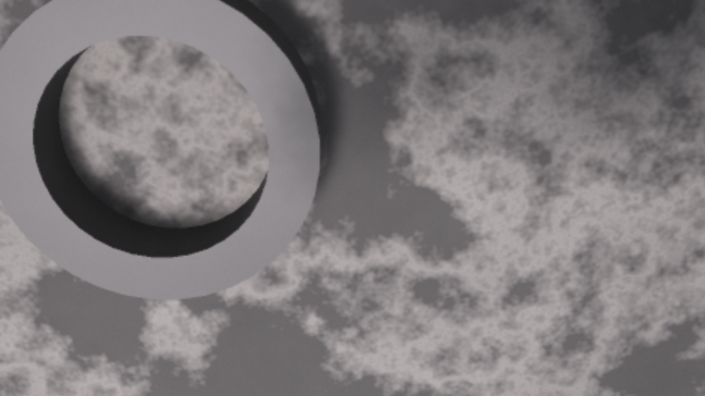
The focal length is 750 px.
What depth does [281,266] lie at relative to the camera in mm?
285

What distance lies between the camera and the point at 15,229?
278mm

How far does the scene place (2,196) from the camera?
0.25 meters

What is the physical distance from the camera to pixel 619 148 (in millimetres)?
268

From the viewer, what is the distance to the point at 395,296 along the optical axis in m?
0.29

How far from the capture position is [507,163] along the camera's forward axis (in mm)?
270

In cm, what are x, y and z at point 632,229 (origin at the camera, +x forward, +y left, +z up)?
(28.1, -10.5, -1.2)

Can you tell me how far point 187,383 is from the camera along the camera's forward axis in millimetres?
305

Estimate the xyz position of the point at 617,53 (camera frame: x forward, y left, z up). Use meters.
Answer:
(0.255, -0.090, 0.049)

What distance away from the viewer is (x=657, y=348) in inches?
11.88

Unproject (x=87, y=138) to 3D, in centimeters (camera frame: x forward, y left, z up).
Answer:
(26.4, 9.4, 2.1)

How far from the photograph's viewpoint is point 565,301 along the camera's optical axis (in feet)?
0.96
